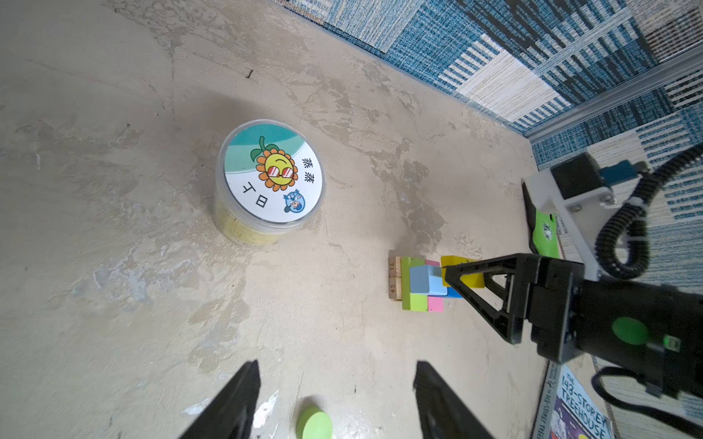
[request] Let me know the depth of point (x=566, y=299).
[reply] 16.7 centimetres
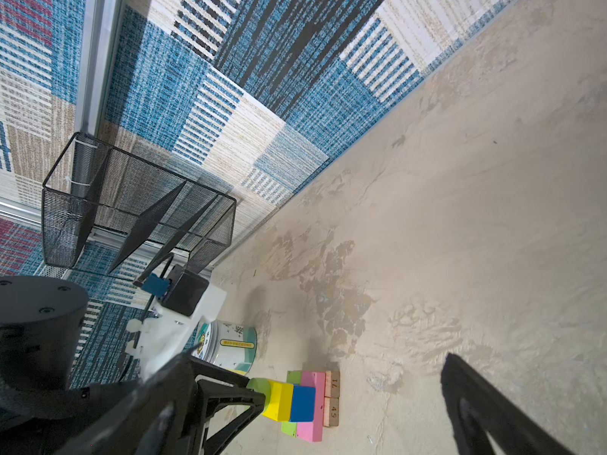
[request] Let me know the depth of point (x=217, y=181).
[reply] 61.2 centimetres
